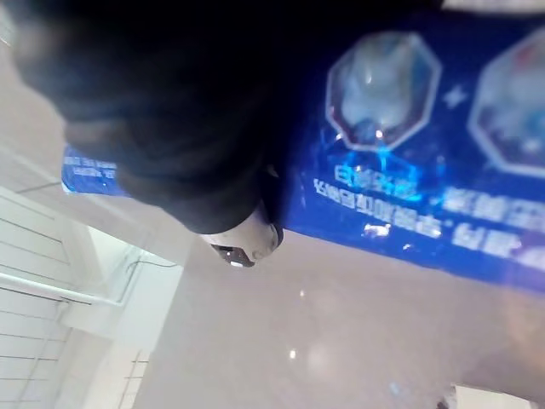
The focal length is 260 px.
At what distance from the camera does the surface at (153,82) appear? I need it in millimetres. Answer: Roughly 55 mm.
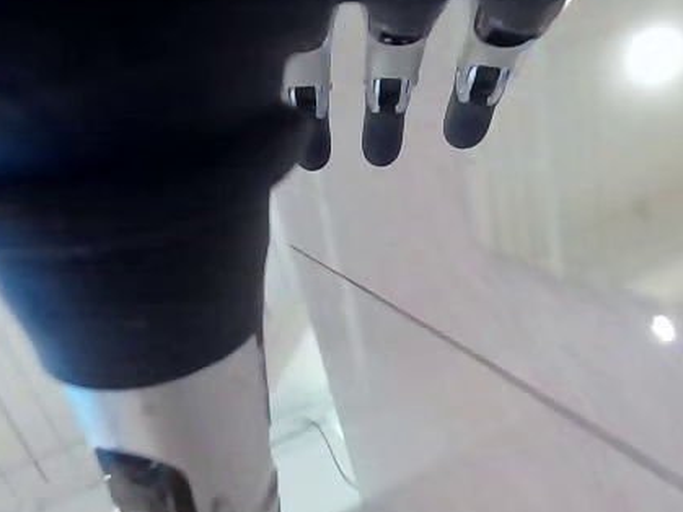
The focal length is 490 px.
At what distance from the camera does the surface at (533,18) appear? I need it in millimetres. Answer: Roughly 107 mm.
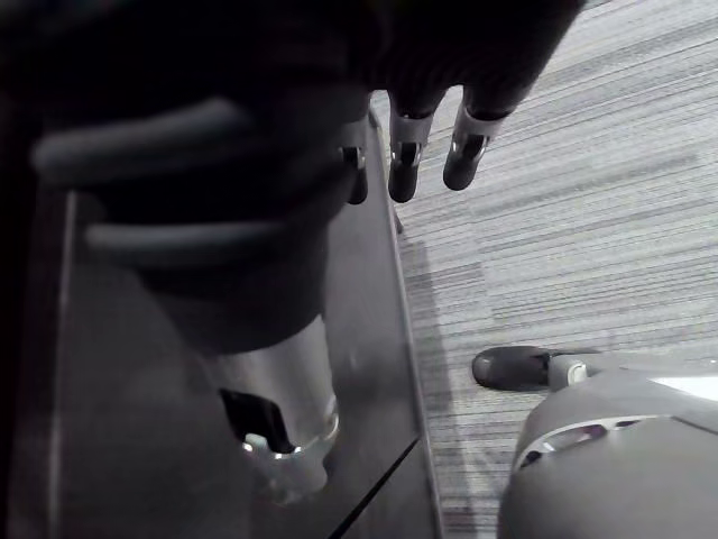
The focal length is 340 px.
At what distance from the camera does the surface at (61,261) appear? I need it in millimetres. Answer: Roughly 69 mm.
